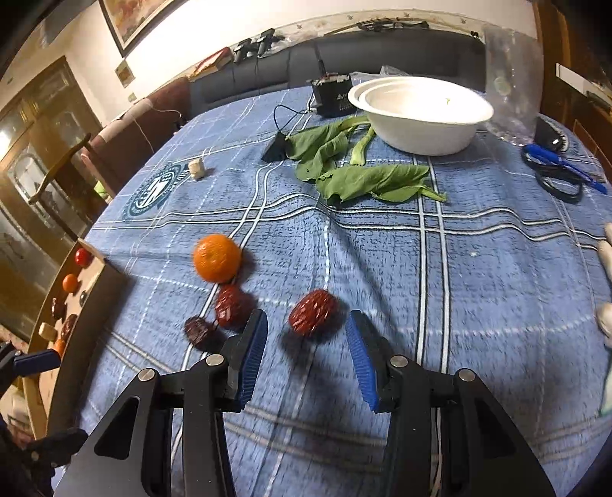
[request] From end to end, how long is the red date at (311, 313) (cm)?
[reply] 2.7 cm
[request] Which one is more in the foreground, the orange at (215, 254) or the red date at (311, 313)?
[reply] the red date
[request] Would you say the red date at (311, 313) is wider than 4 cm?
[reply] nope
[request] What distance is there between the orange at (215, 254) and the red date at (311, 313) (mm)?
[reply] 76 mm
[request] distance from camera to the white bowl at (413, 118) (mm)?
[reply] 139 mm
